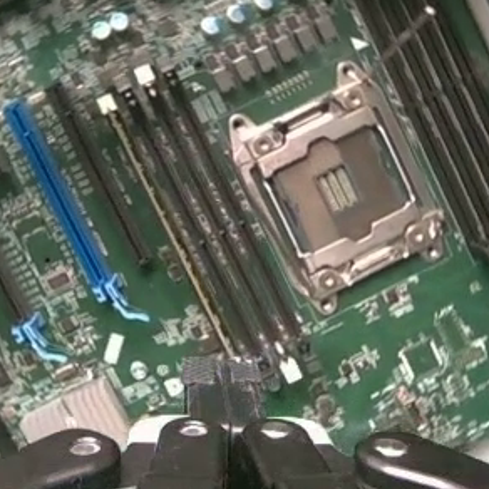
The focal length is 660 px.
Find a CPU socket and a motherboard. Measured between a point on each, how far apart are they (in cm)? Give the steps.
CPU socket: at (332, 173), depth ~ 31.0 cm
Motherboard: at (238, 139), depth ~ 30.7 cm
Difference across the image ~ 4.7 cm
Depth difference = 31.0 - 30.7 = 0.3 cm
Distance = sqrt(difference across the image**2 + depth difference**2) = sqrt(4.7**2 + 0.3**2) = 4.7 cm
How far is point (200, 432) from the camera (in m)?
0.109
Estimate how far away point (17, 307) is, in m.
0.300
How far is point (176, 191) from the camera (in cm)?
30.4
